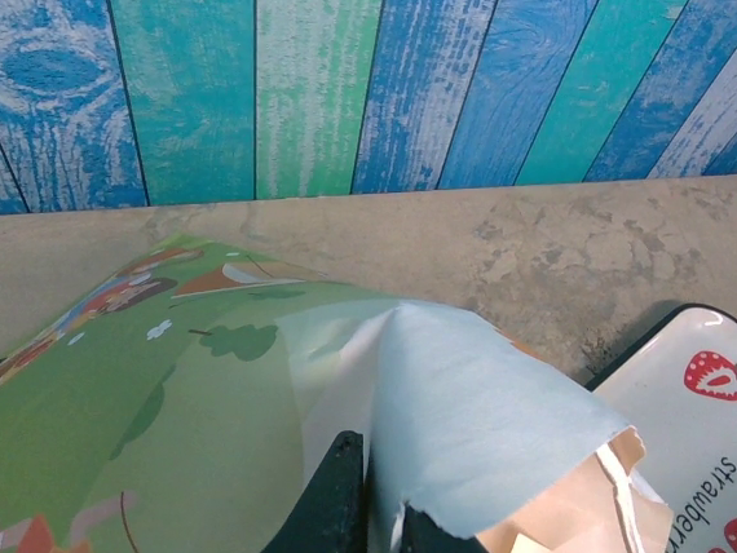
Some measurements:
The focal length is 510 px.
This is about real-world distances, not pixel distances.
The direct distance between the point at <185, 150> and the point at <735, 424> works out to 49.7cm.
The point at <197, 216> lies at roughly 43.7cm from the camera.
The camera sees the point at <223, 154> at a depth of 44.0cm.
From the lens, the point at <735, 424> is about 38.9cm away.
